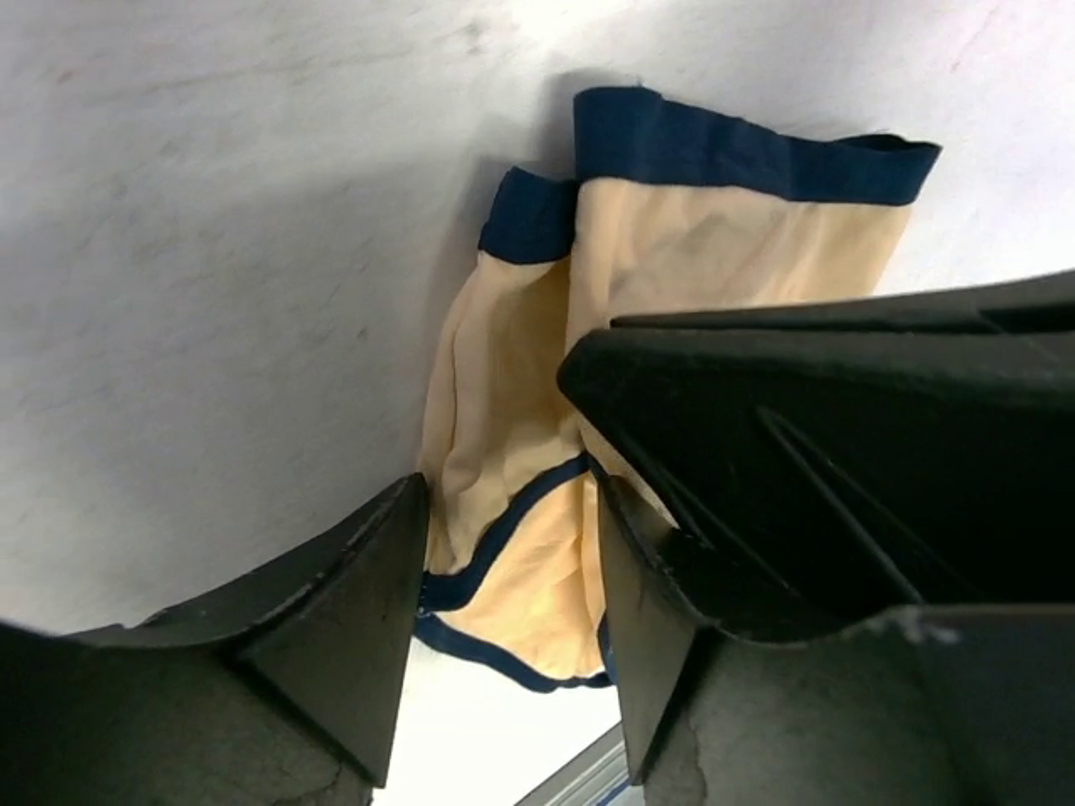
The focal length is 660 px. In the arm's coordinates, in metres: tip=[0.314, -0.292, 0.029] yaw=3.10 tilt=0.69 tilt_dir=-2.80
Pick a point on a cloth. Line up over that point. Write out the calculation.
Cloth: pixel (696, 210)
Going straight down, the gripper lands at: (500, 475)
Gap right in the picture ≈ 0.050 m
Gap up in the picture ≈ 0.052 m
Picture right, in the arm's axes = (cos(yaw), sin(yaw)) = (cos(3.10), sin(3.10)) = (-0.999, 0.042)
Picture up, in the arm's axes = (-sin(yaw), cos(yaw)) = (-0.042, -0.999)
Move = gap right · picture right + gap up · picture up = 0.050 · (-0.999, 0.042) + 0.052 · (-0.042, -0.999) = (-0.052, -0.050) m
New position = tip + move = (0.314, -0.292) + (-0.052, -0.050) = (0.262, -0.342) m
Distance to move = √((-0.052)² + (-0.050)²) = 0.072 m
Lined up to begin with (within 0.02 m)? 0.072 ≥ 0.02, so no
